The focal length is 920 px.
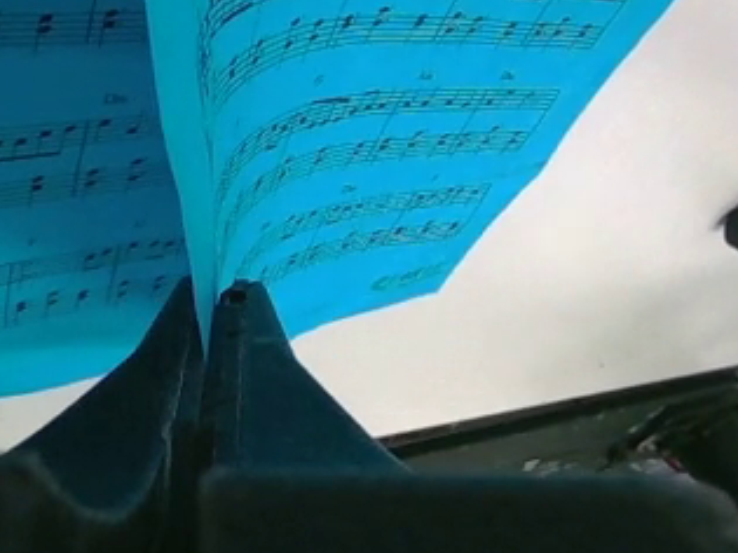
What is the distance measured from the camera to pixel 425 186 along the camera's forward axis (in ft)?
0.849

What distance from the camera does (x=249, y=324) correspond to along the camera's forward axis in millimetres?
117

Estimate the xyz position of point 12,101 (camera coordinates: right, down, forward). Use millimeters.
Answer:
(-64, -31, 158)

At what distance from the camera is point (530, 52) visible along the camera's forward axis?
232 mm

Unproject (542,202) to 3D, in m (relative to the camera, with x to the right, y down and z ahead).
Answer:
(0.056, -0.025, 0.309)

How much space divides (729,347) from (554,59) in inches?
17.57

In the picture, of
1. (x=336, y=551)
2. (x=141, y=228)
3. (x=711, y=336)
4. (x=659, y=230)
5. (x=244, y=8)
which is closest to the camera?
(x=336, y=551)

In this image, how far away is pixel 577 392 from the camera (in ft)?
1.740

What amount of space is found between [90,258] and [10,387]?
0.050m

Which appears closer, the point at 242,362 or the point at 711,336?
the point at 242,362

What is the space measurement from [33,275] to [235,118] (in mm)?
61

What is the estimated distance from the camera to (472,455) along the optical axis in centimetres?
52.3

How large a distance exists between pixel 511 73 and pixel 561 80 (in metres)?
0.022

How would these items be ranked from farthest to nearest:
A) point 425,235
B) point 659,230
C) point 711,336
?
point 711,336
point 659,230
point 425,235

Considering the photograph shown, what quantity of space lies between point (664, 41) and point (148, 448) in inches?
8.85

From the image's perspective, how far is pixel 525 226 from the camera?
0.318 meters

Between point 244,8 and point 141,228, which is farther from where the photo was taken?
point 141,228

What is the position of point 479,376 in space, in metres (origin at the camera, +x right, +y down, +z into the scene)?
(0.048, 0.043, 0.421)

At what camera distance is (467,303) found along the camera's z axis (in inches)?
13.62

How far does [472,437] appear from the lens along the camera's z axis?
0.498m

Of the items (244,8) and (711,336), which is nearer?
(244,8)

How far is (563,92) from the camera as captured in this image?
0.257 meters

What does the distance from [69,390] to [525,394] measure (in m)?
0.285
